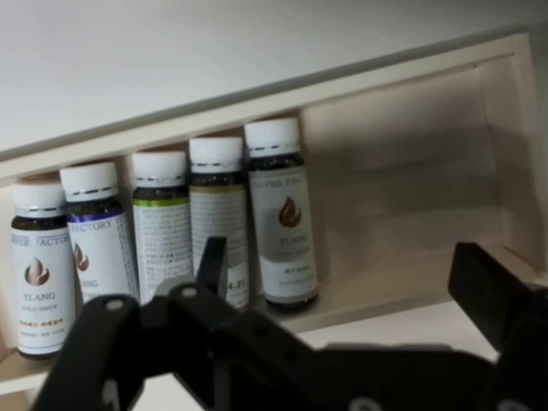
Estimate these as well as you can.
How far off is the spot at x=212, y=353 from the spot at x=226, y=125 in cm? around 10 cm
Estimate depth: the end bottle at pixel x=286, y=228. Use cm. around 17 cm
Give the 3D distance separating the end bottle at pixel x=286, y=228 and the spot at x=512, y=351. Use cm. around 10 cm
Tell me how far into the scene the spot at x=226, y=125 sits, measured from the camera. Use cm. around 17 cm
